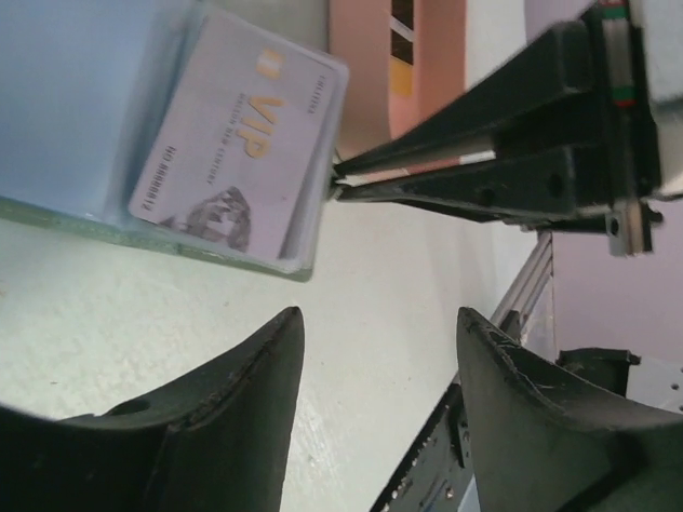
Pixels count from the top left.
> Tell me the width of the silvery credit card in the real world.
5.5 cm
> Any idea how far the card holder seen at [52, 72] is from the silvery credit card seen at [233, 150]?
6.0 cm
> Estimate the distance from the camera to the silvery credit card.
17.7 cm
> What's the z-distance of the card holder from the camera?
14.5 cm
